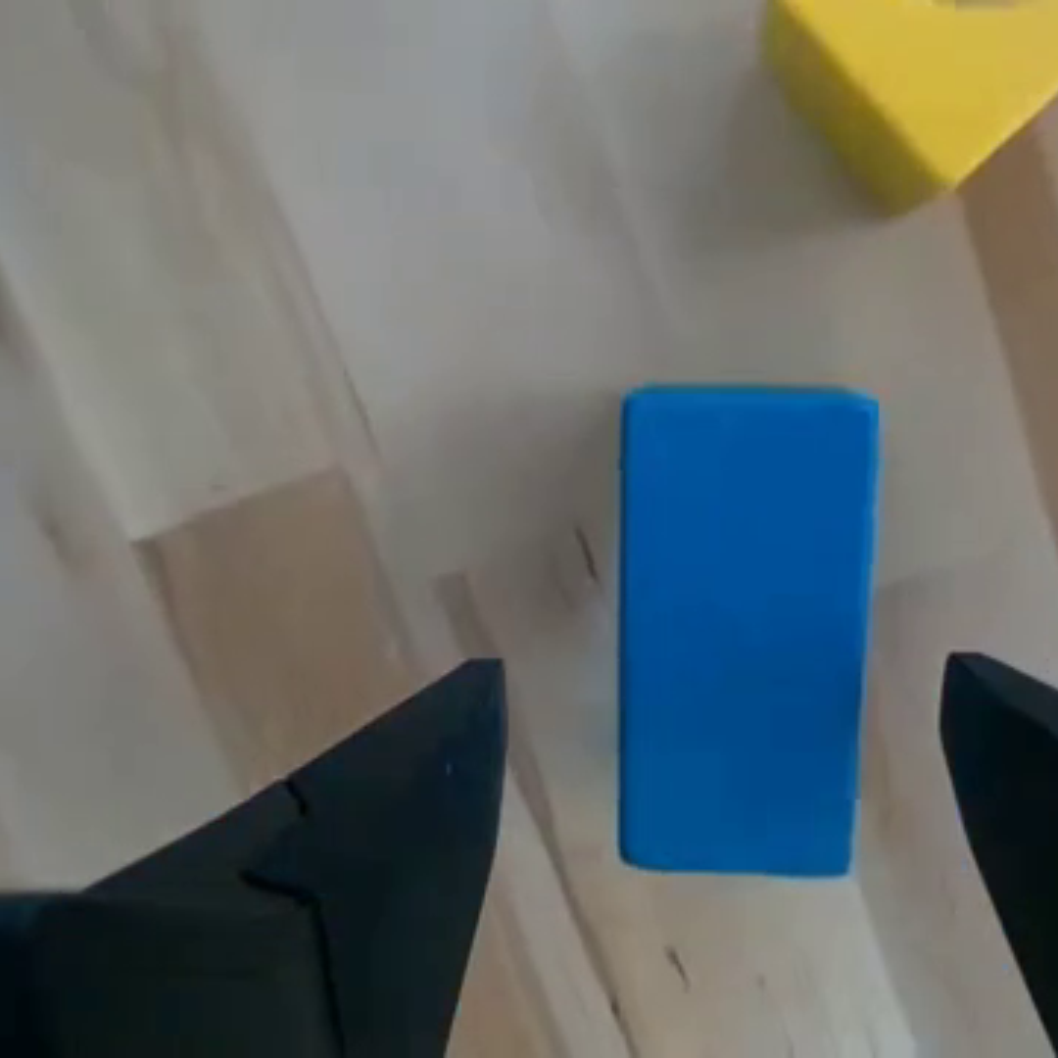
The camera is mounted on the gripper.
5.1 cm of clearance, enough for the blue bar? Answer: Yep.
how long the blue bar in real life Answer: 6.1 cm.
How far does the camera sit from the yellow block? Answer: 10.1 cm.
